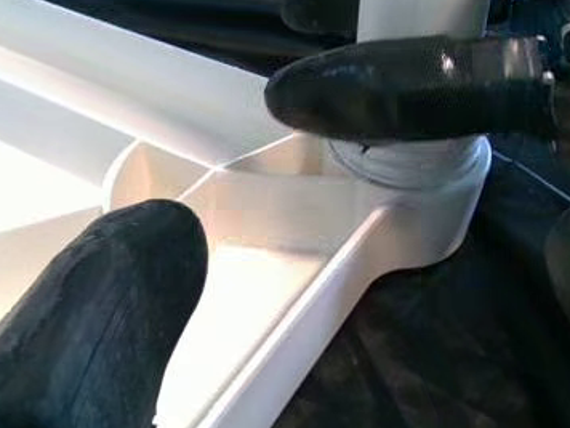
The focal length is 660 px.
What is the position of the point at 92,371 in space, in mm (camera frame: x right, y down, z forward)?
(-19, 15, 66)

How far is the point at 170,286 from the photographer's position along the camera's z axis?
85 millimetres

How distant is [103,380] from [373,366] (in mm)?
137

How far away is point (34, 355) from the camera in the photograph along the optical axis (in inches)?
2.50

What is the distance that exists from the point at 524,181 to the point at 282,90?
0.125 meters

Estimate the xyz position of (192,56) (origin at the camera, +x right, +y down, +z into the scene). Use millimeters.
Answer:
(-34, -59, 244)

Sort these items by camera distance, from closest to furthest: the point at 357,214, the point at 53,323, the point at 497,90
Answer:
the point at 53,323 → the point at 497,90 → the point at 357,214

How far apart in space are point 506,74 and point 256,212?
91mm

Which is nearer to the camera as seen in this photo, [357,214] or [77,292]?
[77,292]

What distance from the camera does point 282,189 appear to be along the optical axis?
0.664 ft

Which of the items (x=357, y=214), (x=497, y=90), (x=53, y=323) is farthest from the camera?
(x=357, y=214)

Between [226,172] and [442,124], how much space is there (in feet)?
0.239

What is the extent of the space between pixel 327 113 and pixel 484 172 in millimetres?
73

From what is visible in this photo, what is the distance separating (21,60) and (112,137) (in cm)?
10.4

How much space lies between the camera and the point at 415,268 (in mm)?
222

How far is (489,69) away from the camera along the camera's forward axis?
14.6cm

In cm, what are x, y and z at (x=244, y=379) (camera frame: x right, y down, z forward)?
(-0.9, 3.6, 14.4)

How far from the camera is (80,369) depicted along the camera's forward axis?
0.064 meters

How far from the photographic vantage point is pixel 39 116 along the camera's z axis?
9.34 inches

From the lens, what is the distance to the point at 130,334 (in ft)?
0.240

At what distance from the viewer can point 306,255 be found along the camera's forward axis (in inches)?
8.35

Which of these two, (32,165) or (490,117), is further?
(32,165)

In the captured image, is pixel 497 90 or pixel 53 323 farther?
pixel 497 90
